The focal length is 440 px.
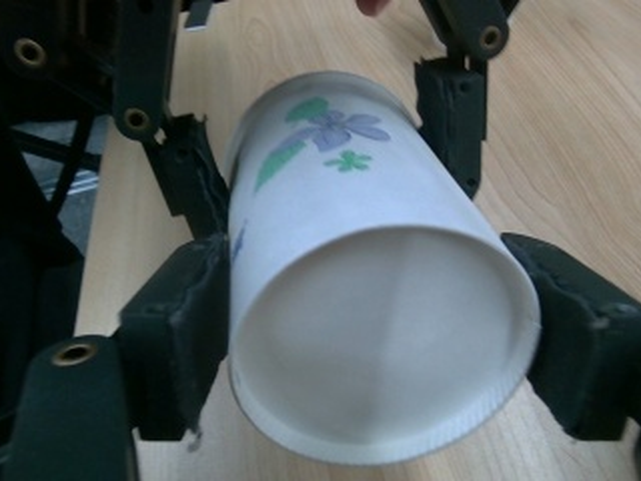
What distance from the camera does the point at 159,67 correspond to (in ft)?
0.32

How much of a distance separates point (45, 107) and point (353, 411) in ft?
4.76

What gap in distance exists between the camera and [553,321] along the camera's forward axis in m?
0.07

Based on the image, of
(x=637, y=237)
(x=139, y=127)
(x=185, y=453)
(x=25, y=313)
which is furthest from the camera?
(x=25, y=313)

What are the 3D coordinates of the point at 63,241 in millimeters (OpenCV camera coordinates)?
(-202, 1, 345)

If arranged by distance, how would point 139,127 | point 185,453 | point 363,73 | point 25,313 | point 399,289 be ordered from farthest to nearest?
point 363,73 > point 25,313 > point 185,453 > point 139,127 > point 399,289

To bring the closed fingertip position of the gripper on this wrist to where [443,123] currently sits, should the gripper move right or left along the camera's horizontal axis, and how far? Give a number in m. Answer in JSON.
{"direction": "right", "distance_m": 0.022}

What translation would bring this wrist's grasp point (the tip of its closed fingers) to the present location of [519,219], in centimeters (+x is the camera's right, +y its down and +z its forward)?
(9.1, -1.7, 10.8)

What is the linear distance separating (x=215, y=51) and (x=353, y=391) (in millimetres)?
346

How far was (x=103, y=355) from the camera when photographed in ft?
0.22

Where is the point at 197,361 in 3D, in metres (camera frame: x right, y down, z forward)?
(-0.020, 0.020, 0.072)

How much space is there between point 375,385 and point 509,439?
0.12 meters

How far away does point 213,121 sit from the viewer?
306 mm

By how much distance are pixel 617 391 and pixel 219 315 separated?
68 millimetres

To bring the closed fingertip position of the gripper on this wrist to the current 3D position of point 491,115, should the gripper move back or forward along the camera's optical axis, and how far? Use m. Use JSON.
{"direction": "forward", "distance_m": 0.154}

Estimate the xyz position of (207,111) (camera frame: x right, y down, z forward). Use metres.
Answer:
(-0.081, -0.093, 0.313)

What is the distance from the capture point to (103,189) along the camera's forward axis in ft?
0.93

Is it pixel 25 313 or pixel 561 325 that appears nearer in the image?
pixel 561 325

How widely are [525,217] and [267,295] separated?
190mm

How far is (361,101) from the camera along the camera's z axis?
0.10 meters

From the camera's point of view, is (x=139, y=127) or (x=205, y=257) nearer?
(x=205, y=257)

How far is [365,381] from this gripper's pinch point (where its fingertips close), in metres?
0.04

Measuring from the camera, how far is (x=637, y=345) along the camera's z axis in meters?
0.07

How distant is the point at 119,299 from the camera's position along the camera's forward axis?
9.17 inches

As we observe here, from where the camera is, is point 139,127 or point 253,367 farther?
point 139,127

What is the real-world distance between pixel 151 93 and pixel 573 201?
209 millimetres

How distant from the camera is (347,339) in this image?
7.5 centimetres
